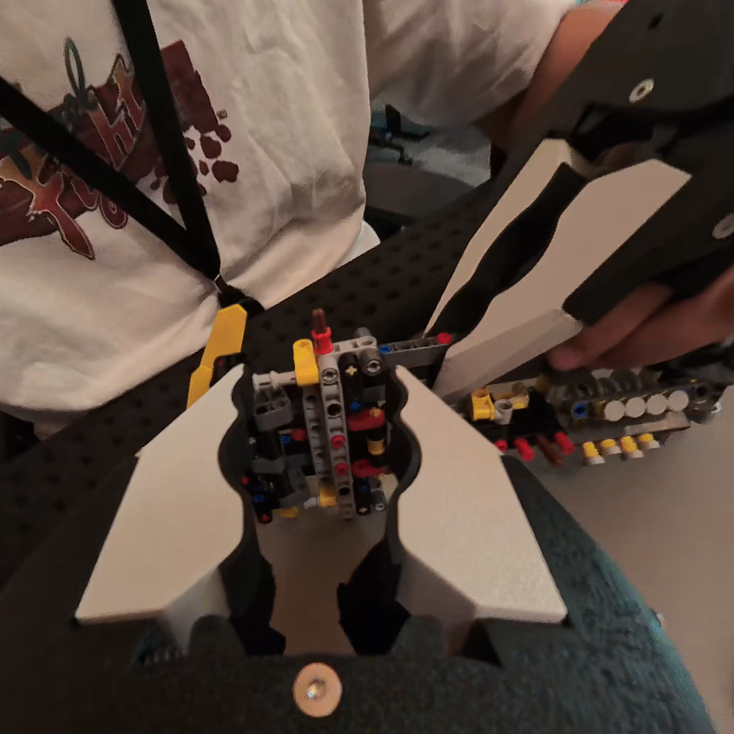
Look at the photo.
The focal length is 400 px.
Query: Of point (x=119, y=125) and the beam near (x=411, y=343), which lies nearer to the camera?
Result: the beam near (x=411, y=343)
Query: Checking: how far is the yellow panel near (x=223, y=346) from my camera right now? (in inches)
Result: 6.1 in
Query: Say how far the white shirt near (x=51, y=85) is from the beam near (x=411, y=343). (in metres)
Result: 0.210 m
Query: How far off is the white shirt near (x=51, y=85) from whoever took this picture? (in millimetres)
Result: 194 mm
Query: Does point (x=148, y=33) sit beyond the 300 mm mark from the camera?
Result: no
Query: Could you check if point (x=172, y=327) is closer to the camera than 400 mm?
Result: yes
